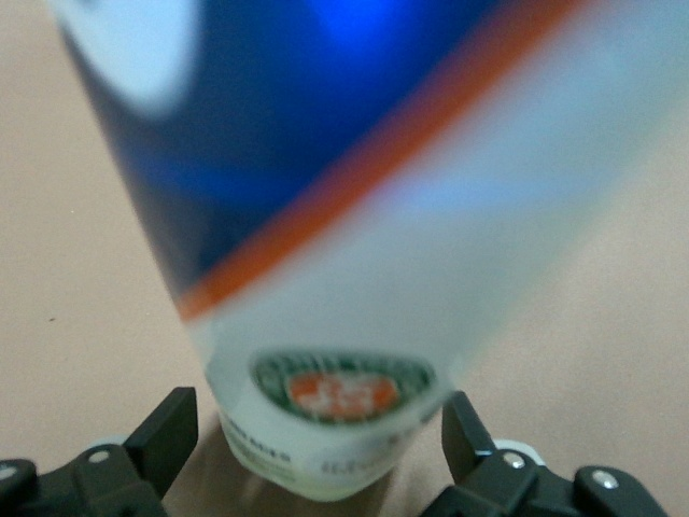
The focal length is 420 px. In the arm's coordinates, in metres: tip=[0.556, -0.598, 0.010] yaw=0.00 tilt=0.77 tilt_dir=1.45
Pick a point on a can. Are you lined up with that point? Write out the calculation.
Can: at (355, 215)
Where the gripper would land if lowered vertically: (321, 420)
Offset right in the picture ≈ 0.003 m
Offset up in the picture ≈ 0.018 m
Picture right, in the arm's axes = (cos(yaw), sin(yaw)) = (cos(0.00), sin(0.00)) = (1.000, 0.000)
Picture up, in the arm's axes = (-sin(yaw), cos(yaw)) = (0.000, 1.000)
Move = offset right * picture right + offset up * picture up = 0.003 * (1.000, 0.000) + 0.018 * (0.000, 1.000) = (0.003, 0.018) m
Target = tip + move = (0.556, -0.598) + (0.003, 0.018) = (0.559, -0.580) m
Length of the move = sqrt(0.003^2 + 0.018^2) = 0.018 m
Lined up (within 0.02 m)? 0.018 < 0.02, so yes
